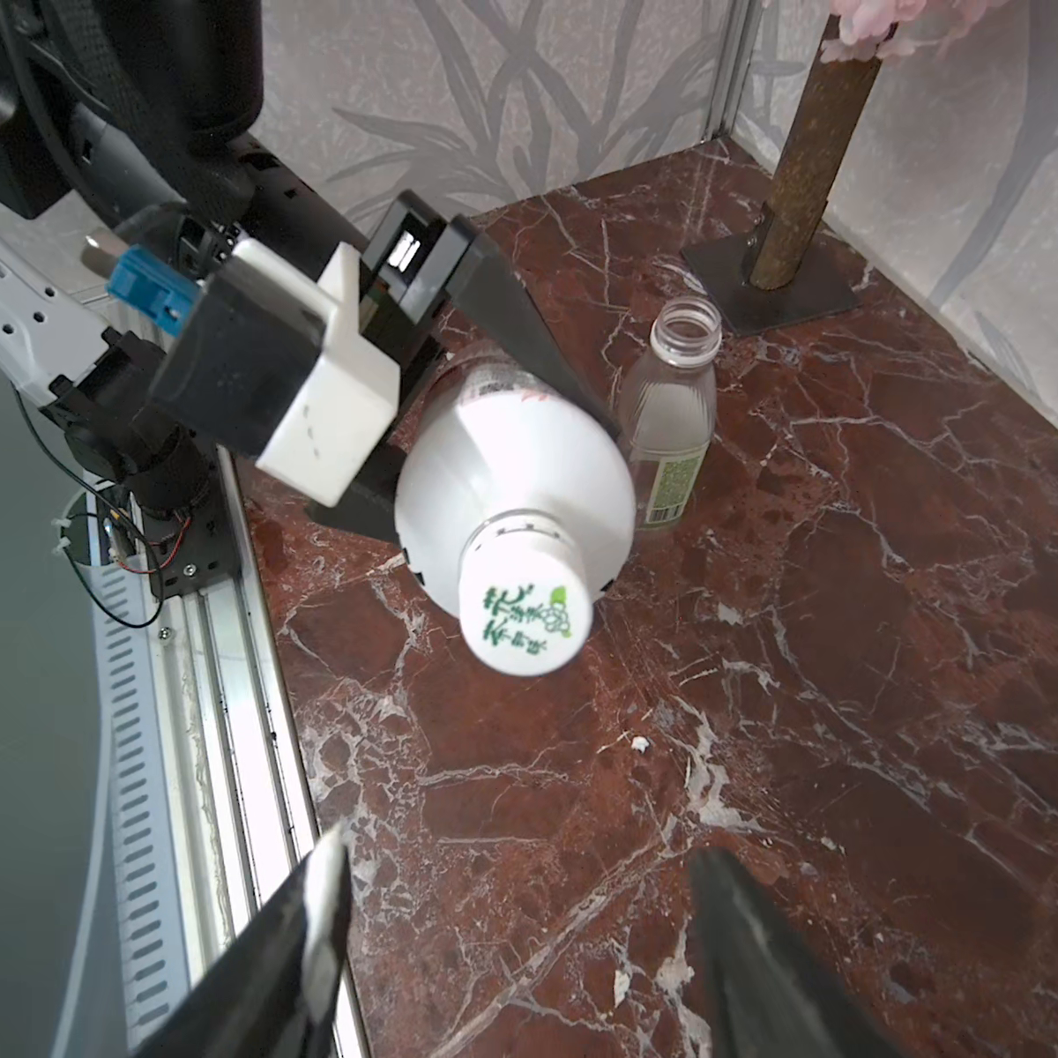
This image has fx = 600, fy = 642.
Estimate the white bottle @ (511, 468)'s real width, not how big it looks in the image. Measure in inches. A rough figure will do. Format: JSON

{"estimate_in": 3}

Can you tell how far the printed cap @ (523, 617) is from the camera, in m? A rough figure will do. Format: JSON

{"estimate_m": 0.13}

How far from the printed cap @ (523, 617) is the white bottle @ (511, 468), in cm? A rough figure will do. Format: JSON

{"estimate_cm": 4}

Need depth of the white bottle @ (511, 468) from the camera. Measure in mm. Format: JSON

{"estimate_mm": 160}

